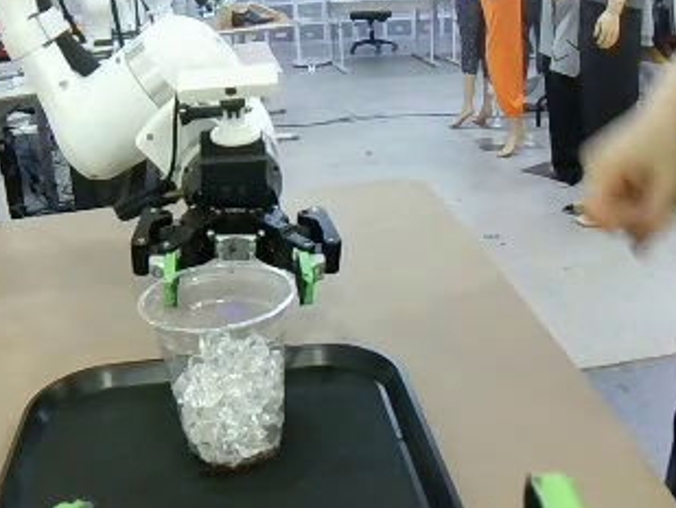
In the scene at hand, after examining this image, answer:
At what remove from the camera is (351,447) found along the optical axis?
18.14 inches

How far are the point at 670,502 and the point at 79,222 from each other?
72.9 centimetres

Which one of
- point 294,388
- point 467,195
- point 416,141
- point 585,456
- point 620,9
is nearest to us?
point 585,456

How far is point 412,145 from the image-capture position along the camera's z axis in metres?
4.604

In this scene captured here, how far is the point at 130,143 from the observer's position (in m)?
0.666

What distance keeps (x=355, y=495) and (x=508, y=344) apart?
0.632 feet

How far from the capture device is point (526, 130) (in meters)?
4.652

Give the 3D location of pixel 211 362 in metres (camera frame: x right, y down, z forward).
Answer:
(-0.067, 0.058, 0.417)

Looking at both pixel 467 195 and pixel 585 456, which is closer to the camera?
pixel 585 456

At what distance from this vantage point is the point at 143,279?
28.73 inches

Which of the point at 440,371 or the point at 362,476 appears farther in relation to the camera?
the point at 440,371

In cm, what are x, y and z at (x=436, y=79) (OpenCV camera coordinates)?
(78.4, -134.6, 610.0)

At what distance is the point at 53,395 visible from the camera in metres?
0.525

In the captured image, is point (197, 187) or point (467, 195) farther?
point (467, 195)

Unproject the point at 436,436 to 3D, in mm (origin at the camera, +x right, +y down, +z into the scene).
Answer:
(60, 109, 468)

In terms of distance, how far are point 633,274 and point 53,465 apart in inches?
106.36

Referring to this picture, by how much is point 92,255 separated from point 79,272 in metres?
0.044

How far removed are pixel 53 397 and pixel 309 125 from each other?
15.804ft

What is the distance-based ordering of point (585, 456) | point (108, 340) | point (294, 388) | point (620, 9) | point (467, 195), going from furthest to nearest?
point (467, 195), point (620, 9), point (108, 340), point (294, 388), point (585, 456)

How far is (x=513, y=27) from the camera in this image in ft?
13.910

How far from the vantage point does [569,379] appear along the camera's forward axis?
0.508 m

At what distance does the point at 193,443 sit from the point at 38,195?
3.487 metres

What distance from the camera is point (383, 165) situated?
429.1 centimetres
